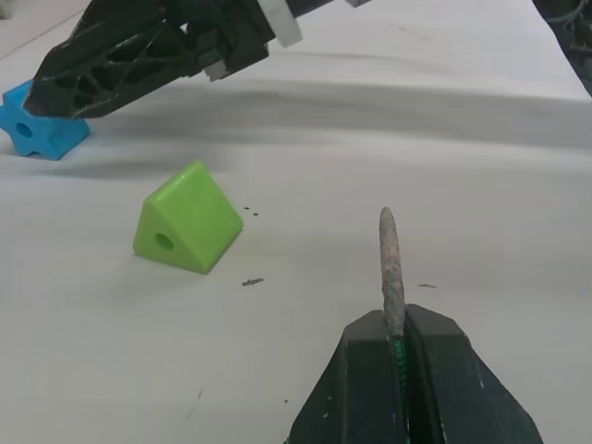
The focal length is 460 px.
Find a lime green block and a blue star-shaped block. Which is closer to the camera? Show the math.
Lime green block: at (190, 222), depth ≈ 16.1 cm
Blue star-shaped block: at (49, 138), depth ≈ 21.1 cm
Comparison: 16.1 < 21.1
Closer: lime green block
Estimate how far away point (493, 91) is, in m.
0.284
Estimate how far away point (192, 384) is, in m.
0.134
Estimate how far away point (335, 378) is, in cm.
7.4
